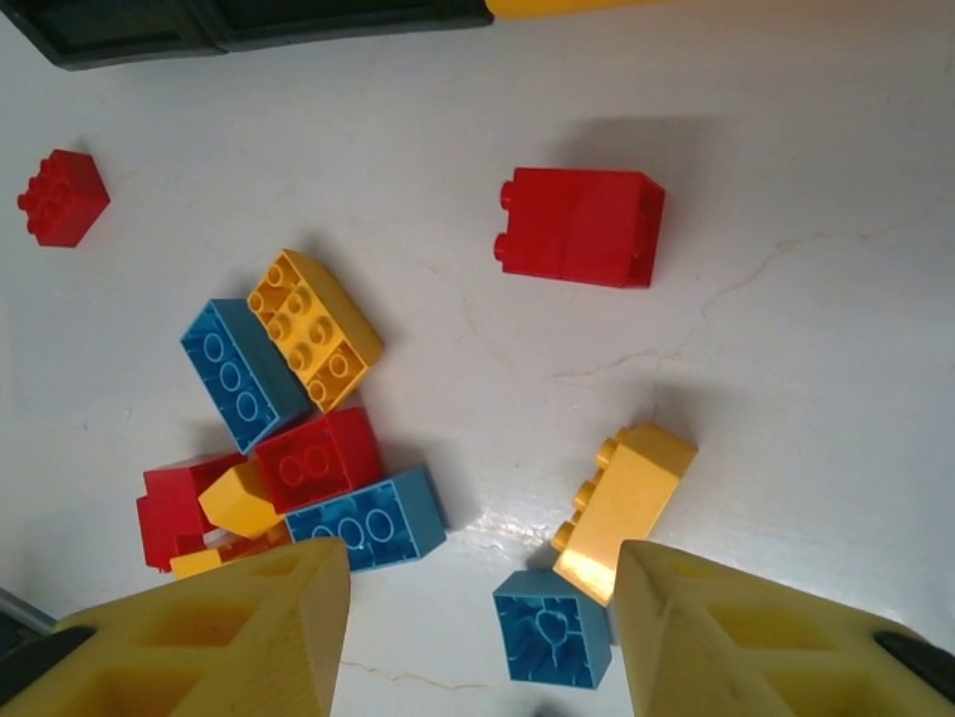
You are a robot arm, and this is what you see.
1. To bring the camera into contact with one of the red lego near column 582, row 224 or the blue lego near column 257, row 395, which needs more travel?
the blue lego
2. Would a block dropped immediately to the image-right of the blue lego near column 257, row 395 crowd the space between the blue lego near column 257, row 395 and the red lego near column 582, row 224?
yes
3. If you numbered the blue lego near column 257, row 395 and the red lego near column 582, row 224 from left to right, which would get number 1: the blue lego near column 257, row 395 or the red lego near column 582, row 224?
the blue lego
